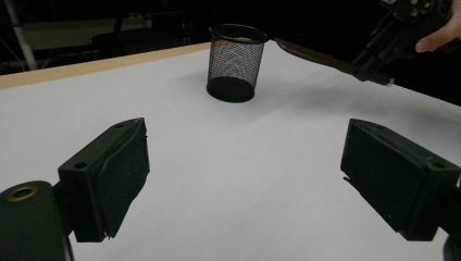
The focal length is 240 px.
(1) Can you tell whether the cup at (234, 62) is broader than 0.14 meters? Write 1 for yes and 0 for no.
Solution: 0
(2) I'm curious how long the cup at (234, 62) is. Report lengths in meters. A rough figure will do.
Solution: 0.13 meters
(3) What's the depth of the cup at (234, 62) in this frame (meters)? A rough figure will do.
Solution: 0.34 meters
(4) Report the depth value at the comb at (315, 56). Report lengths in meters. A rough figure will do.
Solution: 0.37 meters
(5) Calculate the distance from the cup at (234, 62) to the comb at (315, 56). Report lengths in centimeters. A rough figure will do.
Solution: 13 centimeters
